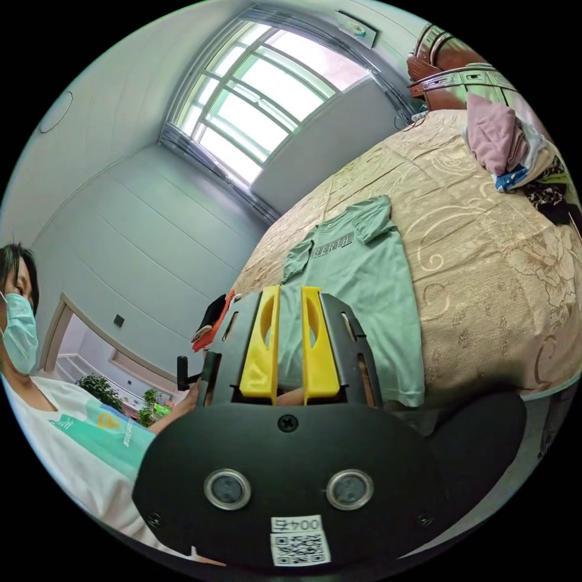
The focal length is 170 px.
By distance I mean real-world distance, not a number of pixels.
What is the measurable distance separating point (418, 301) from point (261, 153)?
2.80m

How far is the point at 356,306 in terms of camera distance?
0.36m

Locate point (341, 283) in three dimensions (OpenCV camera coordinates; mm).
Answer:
(133, -34, 448)

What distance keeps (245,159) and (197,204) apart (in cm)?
101.1

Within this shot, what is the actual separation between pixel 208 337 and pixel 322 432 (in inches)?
40.92

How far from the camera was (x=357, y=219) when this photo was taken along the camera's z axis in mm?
566

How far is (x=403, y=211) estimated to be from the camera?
1.356ft

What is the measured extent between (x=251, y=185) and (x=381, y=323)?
283.0 centimetres

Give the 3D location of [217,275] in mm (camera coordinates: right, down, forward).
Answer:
(-962, -259, 2027)

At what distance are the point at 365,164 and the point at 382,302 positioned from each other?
1.13 m

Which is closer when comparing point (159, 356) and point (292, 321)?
point (292, 321)

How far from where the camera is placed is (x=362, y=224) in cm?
53.5

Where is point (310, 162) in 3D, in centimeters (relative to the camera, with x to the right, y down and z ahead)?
(23.2, -171.0, 176.9)

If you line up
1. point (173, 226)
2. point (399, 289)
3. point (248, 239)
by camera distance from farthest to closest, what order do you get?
point (248, 239) → point (173, 226) → point (399, 289)

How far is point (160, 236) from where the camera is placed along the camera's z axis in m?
1.62

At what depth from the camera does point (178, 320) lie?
5.259ft

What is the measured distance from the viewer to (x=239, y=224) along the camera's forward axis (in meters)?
2.42

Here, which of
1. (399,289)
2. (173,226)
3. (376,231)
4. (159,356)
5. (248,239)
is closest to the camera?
(399,289)

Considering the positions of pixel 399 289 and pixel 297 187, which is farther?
pixel 297 187

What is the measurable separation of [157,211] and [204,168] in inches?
42.53

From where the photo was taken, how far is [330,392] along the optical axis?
60 mm

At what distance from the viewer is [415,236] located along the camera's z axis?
33.8cm

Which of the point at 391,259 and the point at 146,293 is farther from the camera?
the point at 146,293
